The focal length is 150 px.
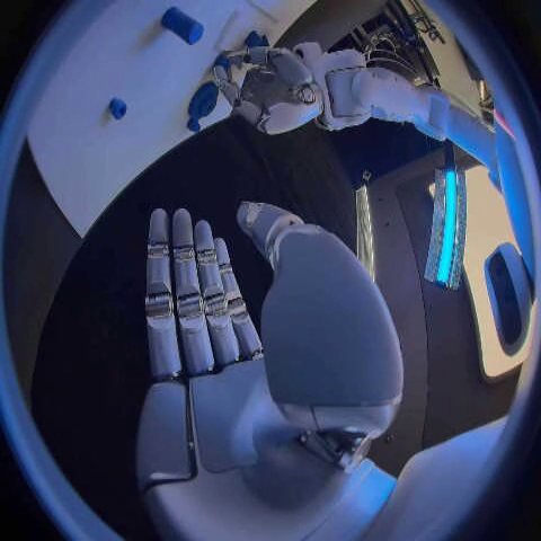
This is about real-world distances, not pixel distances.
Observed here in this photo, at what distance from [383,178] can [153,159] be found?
3.02 metres

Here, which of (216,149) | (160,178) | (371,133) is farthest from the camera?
(371,133)

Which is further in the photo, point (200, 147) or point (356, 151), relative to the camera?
point (356, 151)

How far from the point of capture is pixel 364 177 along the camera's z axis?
6.950 ft

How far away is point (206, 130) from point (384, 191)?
107.33 inches

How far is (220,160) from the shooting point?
11.79 inches

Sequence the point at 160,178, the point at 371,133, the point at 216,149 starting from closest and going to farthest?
the point at 160,178 < the point at 216,149 < the point at 371,133

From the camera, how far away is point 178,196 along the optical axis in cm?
22.6

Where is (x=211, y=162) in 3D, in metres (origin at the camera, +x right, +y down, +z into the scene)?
(-0.117, -0.185, 0.281)

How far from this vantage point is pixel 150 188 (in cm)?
18.9

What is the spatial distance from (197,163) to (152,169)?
3.61 inches

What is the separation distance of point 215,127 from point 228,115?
0.05 metres

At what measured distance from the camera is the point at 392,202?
5.672 feet

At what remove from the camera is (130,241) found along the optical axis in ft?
0.54

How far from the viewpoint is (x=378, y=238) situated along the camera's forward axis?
71.36 inches

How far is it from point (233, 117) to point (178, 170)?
22.8 centimetres

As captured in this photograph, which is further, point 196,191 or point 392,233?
point 392,233

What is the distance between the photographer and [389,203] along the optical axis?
177.4 centimetres

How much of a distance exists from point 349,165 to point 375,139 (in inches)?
22.16

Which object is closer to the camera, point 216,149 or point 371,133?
point 216,149

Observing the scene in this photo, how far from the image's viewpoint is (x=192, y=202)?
0.814 feet

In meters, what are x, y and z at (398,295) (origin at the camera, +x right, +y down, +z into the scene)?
(1.574, 0.240, 1.389)

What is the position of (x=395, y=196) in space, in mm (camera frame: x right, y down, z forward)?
(1970, -907, 1713)
